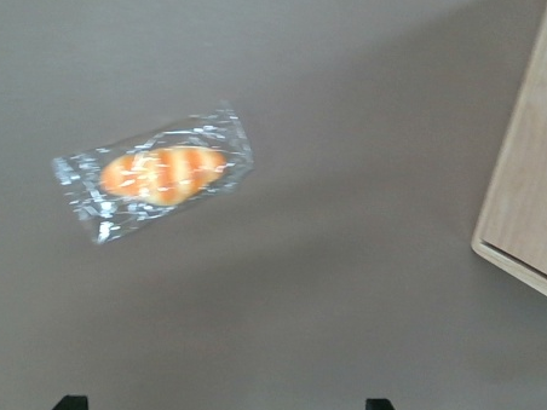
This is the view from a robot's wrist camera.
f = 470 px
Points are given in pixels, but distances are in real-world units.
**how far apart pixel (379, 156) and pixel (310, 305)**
19.2 centimetres

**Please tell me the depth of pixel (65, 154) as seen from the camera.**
48.9 centimetres

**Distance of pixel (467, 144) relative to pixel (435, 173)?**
4.9 centimetres

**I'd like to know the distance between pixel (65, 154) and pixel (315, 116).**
27.0 centimetres

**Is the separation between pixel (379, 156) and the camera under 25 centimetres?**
No

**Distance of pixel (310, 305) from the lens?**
56.0 centimetres

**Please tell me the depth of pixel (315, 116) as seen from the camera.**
52.3 centimetres

